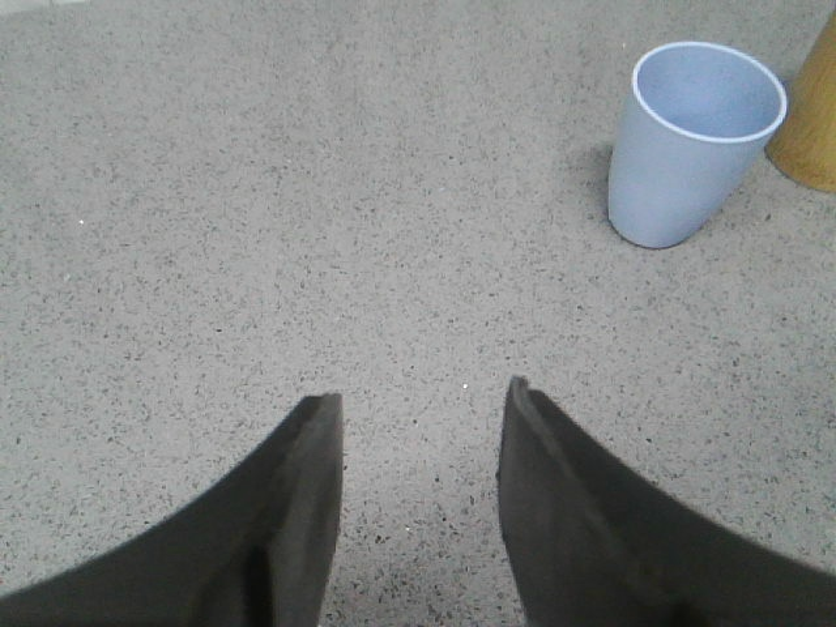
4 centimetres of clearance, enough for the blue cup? no
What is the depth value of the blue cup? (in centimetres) Somewhere near 38.3 centimetres.
